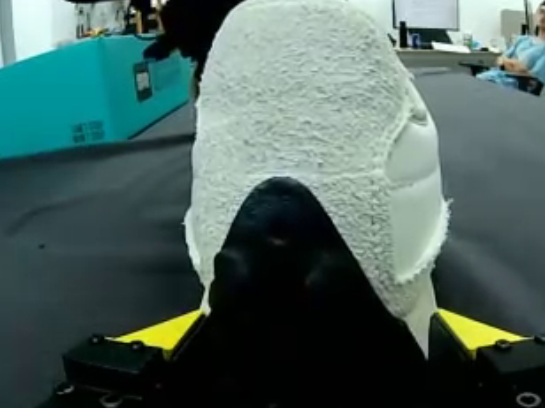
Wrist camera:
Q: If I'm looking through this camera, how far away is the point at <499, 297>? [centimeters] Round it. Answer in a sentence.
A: It's 13 cm away.
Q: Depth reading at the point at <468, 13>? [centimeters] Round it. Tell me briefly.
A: Estimated at 267 cm.
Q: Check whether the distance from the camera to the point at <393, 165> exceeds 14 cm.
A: nope
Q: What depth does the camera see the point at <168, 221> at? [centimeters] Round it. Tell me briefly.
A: Somewhere near 24 cm.
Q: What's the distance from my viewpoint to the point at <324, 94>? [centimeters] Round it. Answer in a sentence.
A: It's roughly 9 cm from the lens.
